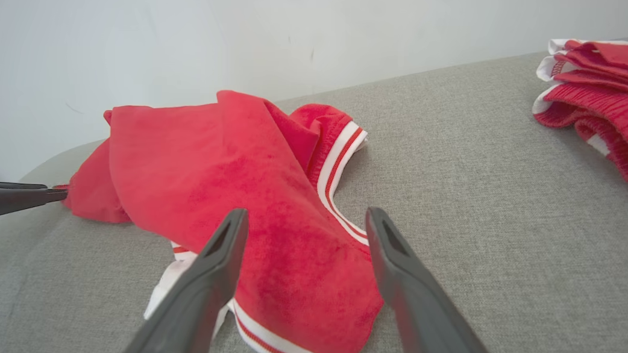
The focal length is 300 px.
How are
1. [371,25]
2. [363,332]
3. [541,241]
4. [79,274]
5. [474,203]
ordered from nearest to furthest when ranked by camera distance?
[363,332]
[541,241]
[474,203]
[79,274]
[371,25]

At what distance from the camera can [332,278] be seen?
0.13 m

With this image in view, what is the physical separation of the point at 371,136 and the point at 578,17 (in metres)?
0.45

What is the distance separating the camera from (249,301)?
4.92 inches

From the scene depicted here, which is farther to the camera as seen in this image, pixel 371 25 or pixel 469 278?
pixel 371 25

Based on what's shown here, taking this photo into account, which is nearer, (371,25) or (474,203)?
(474,203)

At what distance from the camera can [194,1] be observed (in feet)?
1.61

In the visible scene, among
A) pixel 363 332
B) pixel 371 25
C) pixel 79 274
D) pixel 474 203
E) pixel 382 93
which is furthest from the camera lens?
pixel 371 25

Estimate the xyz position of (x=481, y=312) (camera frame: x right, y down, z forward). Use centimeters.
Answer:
(7.8, 6.4, 13.4)

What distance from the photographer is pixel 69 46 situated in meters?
0.57

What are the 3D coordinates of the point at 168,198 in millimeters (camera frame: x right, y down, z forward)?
(-77, 12, 156)

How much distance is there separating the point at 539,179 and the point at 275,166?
160mm

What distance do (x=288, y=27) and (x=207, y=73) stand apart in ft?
0.61

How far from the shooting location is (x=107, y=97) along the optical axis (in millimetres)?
637

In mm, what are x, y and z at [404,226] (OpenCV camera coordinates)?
(54, 30, 177)

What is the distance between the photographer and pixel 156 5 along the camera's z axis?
0.50 metres

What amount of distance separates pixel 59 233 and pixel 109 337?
0.519 ft

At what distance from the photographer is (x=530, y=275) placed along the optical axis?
140 mm

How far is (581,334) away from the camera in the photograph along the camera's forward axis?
118mm

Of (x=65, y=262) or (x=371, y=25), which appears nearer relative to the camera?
(x=65, y=262)

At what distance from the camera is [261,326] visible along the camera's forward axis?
0.12 m

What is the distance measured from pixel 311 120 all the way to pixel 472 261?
5.32 inches
